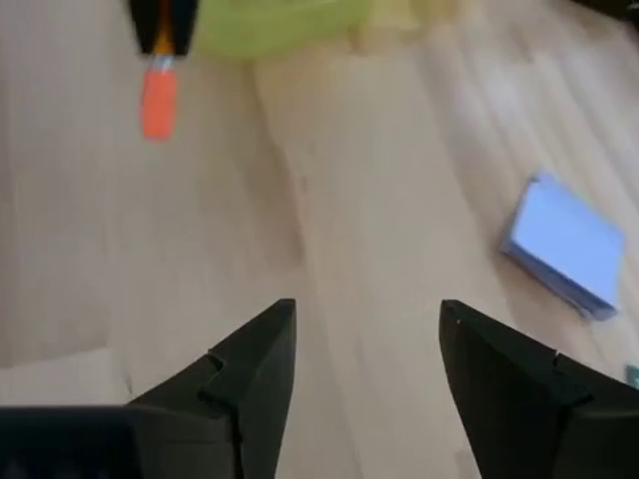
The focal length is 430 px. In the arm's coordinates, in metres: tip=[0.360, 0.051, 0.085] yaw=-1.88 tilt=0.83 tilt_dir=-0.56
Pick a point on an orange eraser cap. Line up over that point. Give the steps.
Orange eraser cap: pixel (159, 84)
Spot straight below the gripper: (297, 371)
Gap right in the picture ≈ -0.067 m
Gap up in the picture ≈ 0.081 m
Picture right, in the arm's axes = (cos(yaw), sin(yaw)) = (cos(-1.88), sin(-1.88)) = (-0.304, -0.953)
Picture up, in the arm's axes = (-sin(yaw), cos(yaw)) = (0.953, -0.304)
Move = gap right × picture right + gap up × picture up = -0.067 × (-0.304, -0.953) + 0.081 × (0.953, -0.304) = (0.098, 0.039) m
Goal = tip + move = (0.360, 0.051) + (0.098, 0.039) = (0.458, 0.090) m
Length of the move = √(0.098² + 0.039²) = 0.105 m
Lined up before the move (within 0.02 m)? 0.105 ≥ 0.02, so no
